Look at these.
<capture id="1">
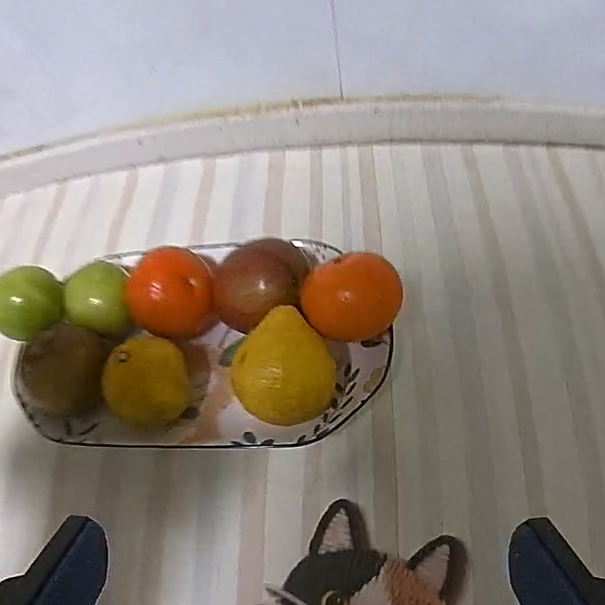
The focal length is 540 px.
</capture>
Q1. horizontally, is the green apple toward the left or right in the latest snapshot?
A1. Left.

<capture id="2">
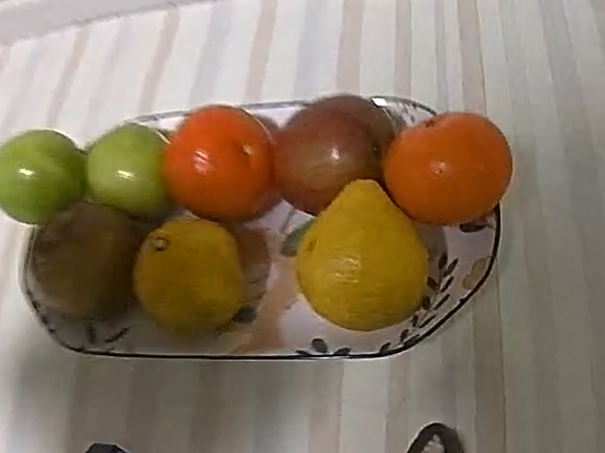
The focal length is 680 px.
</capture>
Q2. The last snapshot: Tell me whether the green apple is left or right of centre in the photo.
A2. Left.

